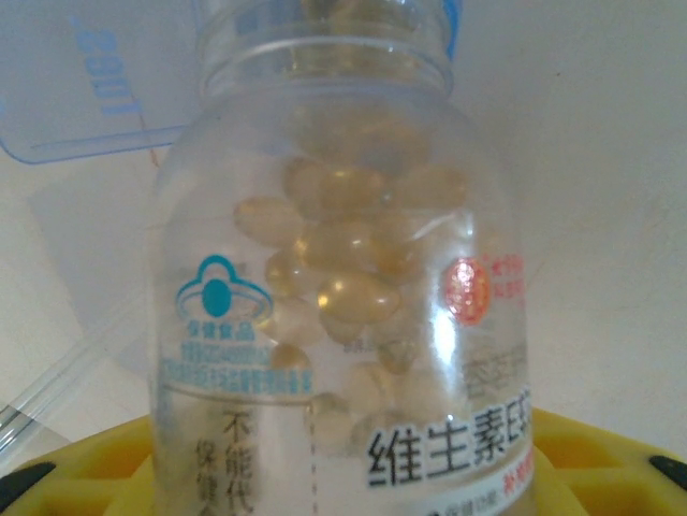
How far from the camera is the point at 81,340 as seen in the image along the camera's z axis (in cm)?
26.0

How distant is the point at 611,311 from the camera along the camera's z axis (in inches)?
4.01

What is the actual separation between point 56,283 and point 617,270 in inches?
9.84

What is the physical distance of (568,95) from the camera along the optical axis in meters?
0.078

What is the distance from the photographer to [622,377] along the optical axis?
11.3 cm

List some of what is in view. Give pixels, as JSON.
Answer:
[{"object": "clear vial", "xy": [344, 269]}]

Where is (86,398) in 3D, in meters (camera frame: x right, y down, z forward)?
(-0.207, 0.113, 0.336)

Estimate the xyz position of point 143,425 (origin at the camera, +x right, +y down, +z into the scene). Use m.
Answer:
(-0.034, 0.028, 0.070)

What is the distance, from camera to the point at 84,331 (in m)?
0.248

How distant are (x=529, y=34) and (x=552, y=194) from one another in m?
0.033

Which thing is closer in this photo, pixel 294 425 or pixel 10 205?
pixel 294 425

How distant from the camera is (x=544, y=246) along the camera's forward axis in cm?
9.8

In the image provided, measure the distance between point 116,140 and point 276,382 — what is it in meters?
0.118

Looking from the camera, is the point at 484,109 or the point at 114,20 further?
the point at 114,20

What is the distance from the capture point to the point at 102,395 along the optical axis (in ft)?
1.024

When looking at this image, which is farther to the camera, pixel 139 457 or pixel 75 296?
pixel 75 296

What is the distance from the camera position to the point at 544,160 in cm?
8.7

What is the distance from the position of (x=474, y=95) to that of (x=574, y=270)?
0.048m
